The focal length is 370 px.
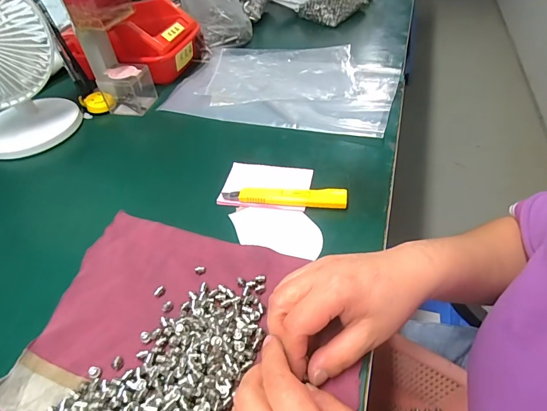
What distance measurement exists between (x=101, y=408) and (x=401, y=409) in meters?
0.309

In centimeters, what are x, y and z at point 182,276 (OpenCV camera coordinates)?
(-8.3, 6.4, 33.9)

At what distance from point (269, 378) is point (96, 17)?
0.483m

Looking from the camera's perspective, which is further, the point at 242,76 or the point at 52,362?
the point at 242,76

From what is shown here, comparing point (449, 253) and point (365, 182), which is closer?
point (449, 253)

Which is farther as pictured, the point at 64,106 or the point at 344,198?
the point at 64,106

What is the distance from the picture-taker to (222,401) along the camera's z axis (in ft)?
0.829

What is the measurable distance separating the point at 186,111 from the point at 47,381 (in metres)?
0.379

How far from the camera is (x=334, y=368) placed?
0.252 m

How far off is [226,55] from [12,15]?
309mm

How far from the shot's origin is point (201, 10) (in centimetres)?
69.2

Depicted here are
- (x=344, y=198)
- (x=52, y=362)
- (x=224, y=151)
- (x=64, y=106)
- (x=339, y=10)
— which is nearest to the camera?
(x=52, y=362)

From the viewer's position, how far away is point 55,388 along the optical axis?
0.280 meters

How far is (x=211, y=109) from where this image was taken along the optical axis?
540 mm

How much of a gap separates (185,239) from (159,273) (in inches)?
1.63

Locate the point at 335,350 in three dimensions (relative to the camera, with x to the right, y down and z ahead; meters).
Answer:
(0.043, 0.100, 0.255)

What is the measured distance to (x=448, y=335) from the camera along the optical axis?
0.447m

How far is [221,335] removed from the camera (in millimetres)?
285

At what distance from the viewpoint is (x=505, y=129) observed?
1.901 m

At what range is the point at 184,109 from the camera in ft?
1.792

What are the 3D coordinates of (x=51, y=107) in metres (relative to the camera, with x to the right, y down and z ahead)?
(-0.343, -0.152, 0.572)

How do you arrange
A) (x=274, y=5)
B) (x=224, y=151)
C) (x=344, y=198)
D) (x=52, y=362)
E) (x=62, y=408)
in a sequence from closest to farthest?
1. (x=62, y=408)
2. (x=52, y=362)
3. (x=344, y=198)
4. (x=224, y=151)
5. (x=274, y=5)

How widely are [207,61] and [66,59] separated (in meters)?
0.228
